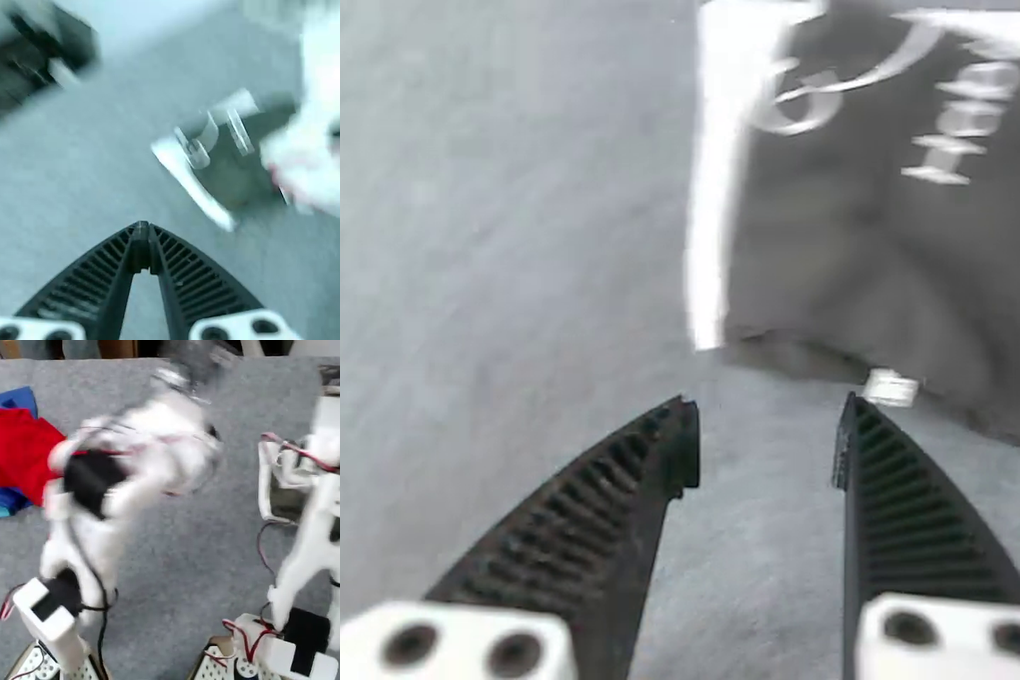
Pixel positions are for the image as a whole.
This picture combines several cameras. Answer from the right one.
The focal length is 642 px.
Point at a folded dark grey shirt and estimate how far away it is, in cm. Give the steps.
Pixel: (956, 243)
Edges: (909, 378), (1006, 46)
Size in the image = sqrt((1006 - 909)^2 + (378 - 46)^2) = 346 px
Actual size: about 13.6 cm
Depth = focal length * actual size / size in the image = 642 * 13.6 / 346 = 25.2 cm
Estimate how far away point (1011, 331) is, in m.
0.25
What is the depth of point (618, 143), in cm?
27.7
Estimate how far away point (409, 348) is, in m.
0.28
